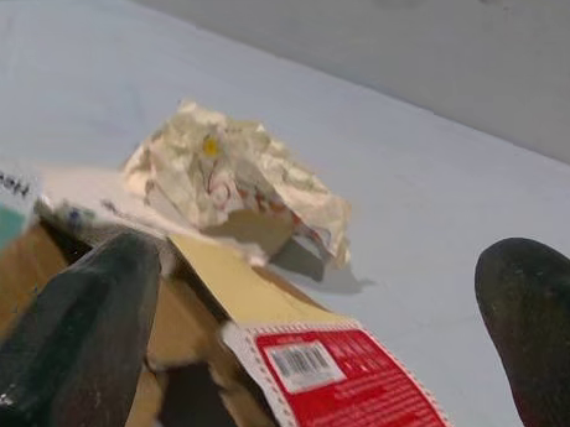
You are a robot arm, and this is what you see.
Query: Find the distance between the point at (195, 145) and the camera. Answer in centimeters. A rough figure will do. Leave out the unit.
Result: 30
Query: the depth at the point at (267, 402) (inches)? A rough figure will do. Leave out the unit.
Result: 6
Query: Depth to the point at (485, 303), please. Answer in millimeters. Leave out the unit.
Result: 102
